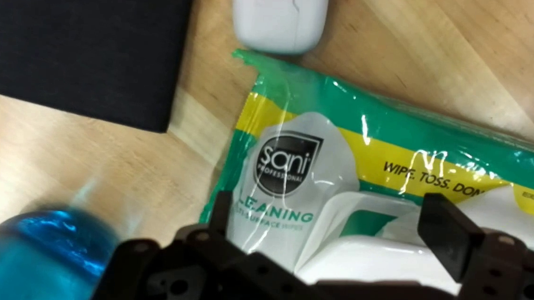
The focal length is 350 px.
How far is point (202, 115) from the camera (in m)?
0.216
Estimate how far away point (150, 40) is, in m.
0.184
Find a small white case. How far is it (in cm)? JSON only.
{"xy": [281, 23], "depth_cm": 16.8}
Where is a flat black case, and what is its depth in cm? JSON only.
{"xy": [76, 57], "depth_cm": 18.5}
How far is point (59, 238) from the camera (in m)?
0.224
